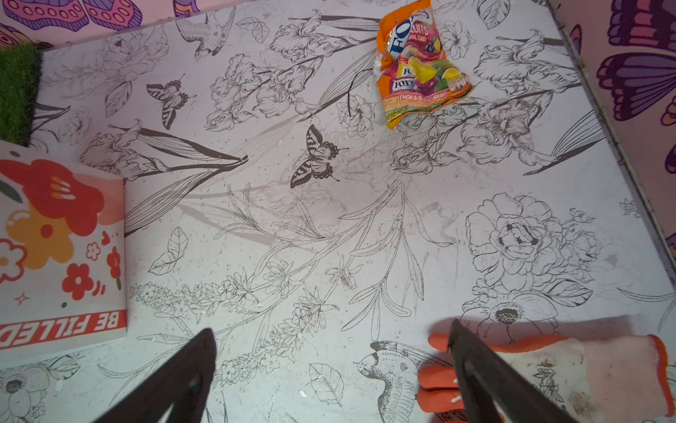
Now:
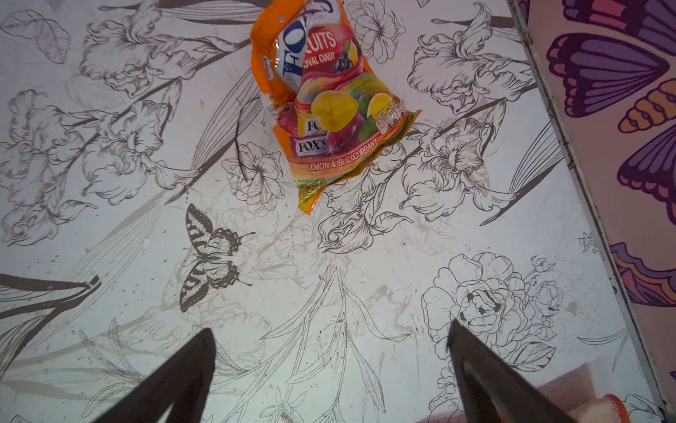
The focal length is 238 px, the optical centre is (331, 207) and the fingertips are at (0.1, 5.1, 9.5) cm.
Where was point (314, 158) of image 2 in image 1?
[404, 92]
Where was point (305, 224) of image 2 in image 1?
[384, 149]
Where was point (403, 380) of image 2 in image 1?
[442, 278]
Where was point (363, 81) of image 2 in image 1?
[441, 62]
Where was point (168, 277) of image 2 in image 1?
[287, 165]
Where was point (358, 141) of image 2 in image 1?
[434, 91]
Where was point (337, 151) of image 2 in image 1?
[419, 90]
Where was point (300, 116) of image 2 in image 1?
[400, 65]
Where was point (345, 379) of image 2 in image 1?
[395, 264]
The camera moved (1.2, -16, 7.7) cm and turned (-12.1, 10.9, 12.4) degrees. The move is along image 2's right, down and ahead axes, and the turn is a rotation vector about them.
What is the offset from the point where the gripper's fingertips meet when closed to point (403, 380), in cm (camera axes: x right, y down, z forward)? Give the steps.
In image 1: (442, 278)
Lens distortion: small
Without the rotation = (442, 278) rotated by (12.1, -10.9, -12.4) degrees = (395, 205)
Disparity in y = 205 - 380 = -175 px
Pixels from centre = 205 - 207 = -2 px
Depth = (focal length × move down - pixels from centre × move ahead) / disparity = (238 × (-16) - (-2) × 7.7) / (-175) = (-3808 - (-15.4)) / (-175) = -3792.6 / (-175) = 21.7 cm
Right of the camera ≈ 6.6 cm
Down from the camera ≈ 14.7 cm
From the fingertips = (right, down, depth) - fingertips = (6.6, 14.7, 21.7) - (0.1, 5.1, 9.5) = (6.5, 9.6, 12.2) cm
Between the fingers? no
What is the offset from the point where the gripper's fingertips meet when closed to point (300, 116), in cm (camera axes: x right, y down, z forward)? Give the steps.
In image 1: (400, 65)
Lens distortion: small, but non-square pixels can throw off triangulation
Depth ≈ 17.3 cm
Right of the camera ≈ -2.3 cm
Down from the camera ≈ -6.2 cm
From the fingertips = (right, down, depth) - fingertips = (-2.3, -6.2, 17.3) - (0.1, 5.1, 9.5) = (-2.4, -11.3, 7.8) cm
Between the fingers? no
